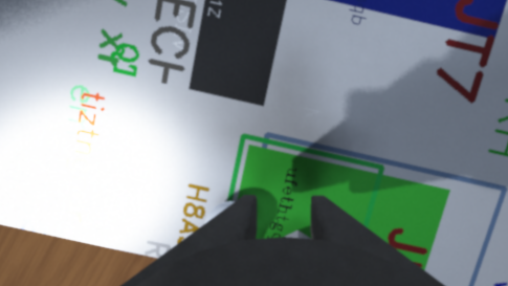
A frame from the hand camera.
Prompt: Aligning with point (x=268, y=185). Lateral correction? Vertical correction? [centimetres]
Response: 0.8 cm left, then 0.3 cm up

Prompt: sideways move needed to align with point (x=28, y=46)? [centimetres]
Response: 11.9 cm left

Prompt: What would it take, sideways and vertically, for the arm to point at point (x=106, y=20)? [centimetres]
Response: 8.2 cm left, then 8.2 cm up

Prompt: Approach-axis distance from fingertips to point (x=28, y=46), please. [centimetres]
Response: 3.1 cm

